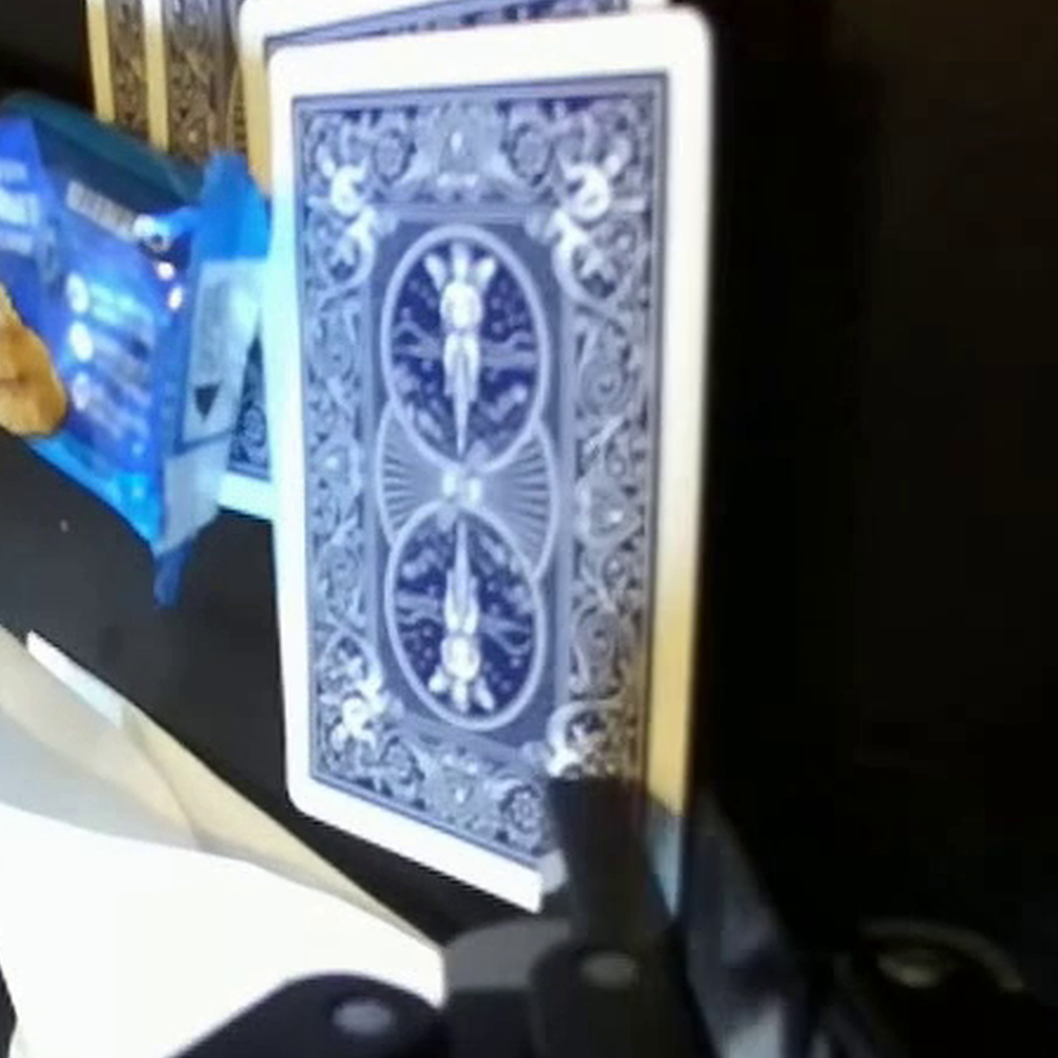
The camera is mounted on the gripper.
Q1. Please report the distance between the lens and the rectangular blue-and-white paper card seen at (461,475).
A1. 19.0 centimetres

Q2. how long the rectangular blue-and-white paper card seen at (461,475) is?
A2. 9.4 centimetres

